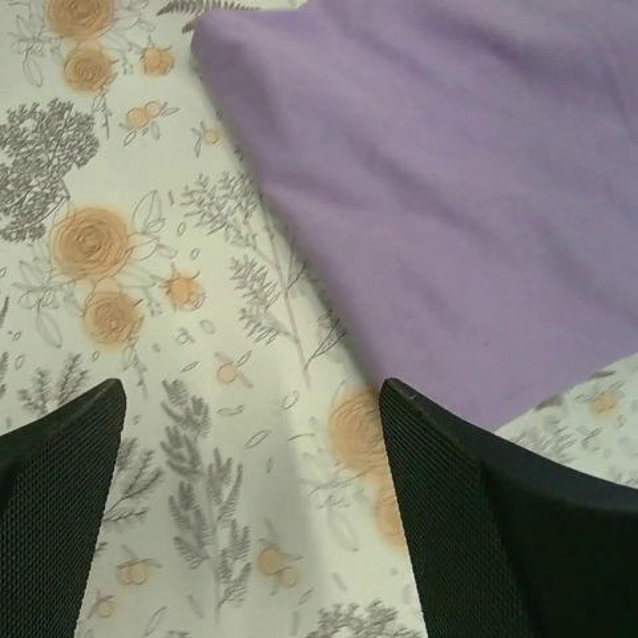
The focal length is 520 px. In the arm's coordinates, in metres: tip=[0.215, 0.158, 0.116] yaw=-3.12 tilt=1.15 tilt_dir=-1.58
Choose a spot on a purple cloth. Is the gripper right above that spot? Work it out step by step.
Purple cloth: at (465, 158)
Where the gripper would land: (238, 425)
Gap right in the image: about 0.117 m
Gap up in the image: about 0.135 m
Image right, in the arm's axes = (cos(yaw), sin(yaw)) = (cos(-3.12), sin(-3.12)) = (-1.000, -0.022)
Image up, in the arm's axes = (-sin(yaw), cos(yaw)) = (0.022, -1.000)
Move = gap right * image right + gap up * image up = 0.117 * (-1.000, -0.022) + 0.135 * (0.022, -1.000) = (-0.114, -0.138) m
New position = tip + move = (0.215, 0.158) + (-0.114, -0.138) = (0.101, 0.020) m
Distance to move = sqrt((-0.114)^2 + (-0.138)^2) = 0.179 m
Lined up (within 0.02 m)? 0.179 >= 0.02, so no
